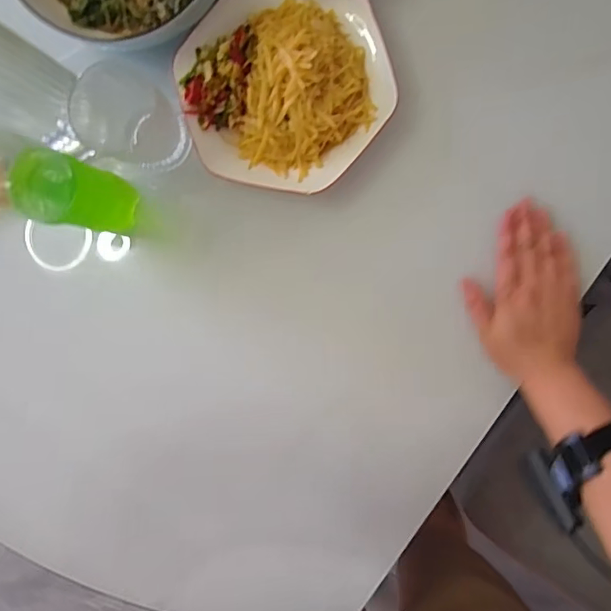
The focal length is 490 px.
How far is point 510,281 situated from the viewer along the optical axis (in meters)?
0.462

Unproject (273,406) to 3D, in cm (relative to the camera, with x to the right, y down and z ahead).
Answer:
(-4.1, 13.1, 64.3)

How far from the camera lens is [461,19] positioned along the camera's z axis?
56.0cm

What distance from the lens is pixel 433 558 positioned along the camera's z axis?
652 millimetres

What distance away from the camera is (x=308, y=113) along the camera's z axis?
45.7 centimetres

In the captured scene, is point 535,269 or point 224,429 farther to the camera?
point 224,429

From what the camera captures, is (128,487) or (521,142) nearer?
(521,142)

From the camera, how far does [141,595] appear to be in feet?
1.874

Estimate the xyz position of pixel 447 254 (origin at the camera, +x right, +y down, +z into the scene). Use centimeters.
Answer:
(18.1, -6.5, 60.8)

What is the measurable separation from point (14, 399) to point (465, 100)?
0.650 metres

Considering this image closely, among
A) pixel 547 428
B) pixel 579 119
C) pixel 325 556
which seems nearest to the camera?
pixel 547 428

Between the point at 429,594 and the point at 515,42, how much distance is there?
67.1cm

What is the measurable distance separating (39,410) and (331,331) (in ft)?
1.205

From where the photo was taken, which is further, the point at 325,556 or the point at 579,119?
the point at 325,556

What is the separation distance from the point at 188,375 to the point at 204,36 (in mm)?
393

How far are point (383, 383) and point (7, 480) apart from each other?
462 mm

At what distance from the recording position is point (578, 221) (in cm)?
50.8

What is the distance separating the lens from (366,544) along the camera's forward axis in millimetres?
593

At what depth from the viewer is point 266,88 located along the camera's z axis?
1.520 ft

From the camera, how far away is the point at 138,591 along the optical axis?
57.4 centimetres

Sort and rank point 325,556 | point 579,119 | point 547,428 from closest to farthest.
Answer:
point 547,428 < point 579,119 < point 325,556

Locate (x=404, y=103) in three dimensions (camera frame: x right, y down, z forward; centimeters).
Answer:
(12.2, -24.9, 59.4)

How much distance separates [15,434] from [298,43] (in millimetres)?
545
